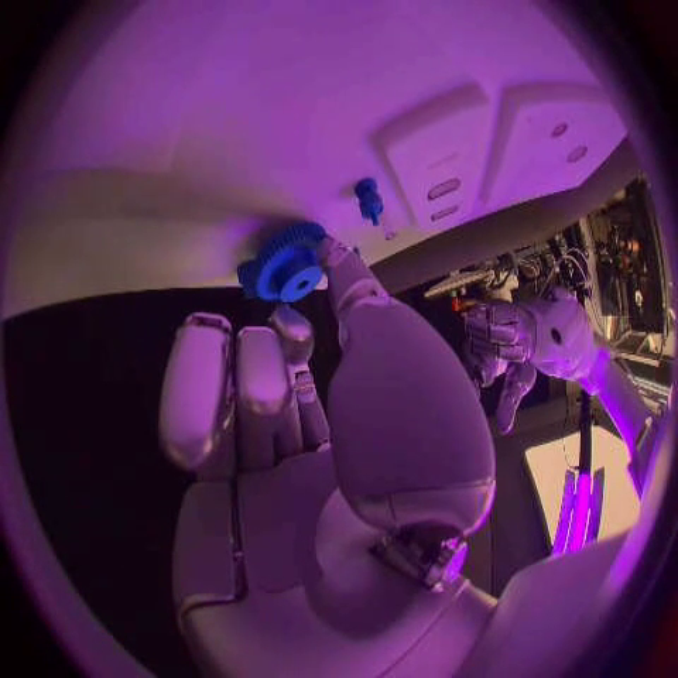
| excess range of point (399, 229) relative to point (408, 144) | 0.100 metres |
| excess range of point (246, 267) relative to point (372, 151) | 0.064 metres |
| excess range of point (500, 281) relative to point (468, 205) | 0.899 metres |
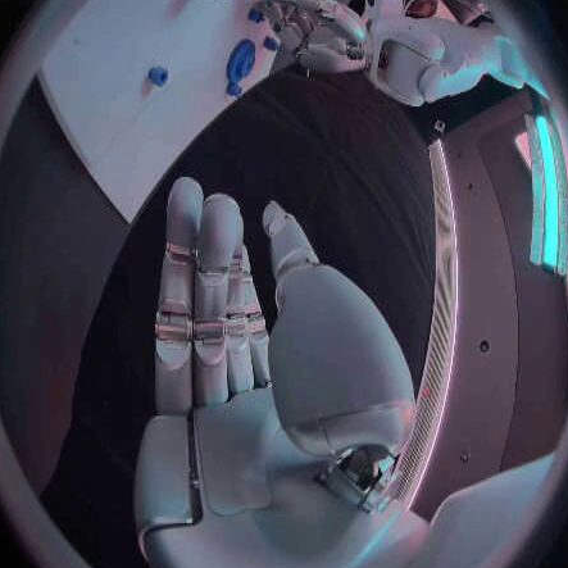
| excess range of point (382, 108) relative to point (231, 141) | 0.631 metres |
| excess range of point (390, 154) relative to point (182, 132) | 0.879 metres |
